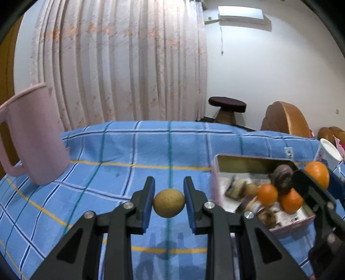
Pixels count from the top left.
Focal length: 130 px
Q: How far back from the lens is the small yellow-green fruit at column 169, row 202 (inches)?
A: 3.8
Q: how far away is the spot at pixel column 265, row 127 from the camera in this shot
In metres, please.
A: 1.517
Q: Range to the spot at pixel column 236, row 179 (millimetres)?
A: 183
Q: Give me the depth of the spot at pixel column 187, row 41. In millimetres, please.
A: 1422
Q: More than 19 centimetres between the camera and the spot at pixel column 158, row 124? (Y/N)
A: Y.
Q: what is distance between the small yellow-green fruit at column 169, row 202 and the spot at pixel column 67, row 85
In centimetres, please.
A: 93.6
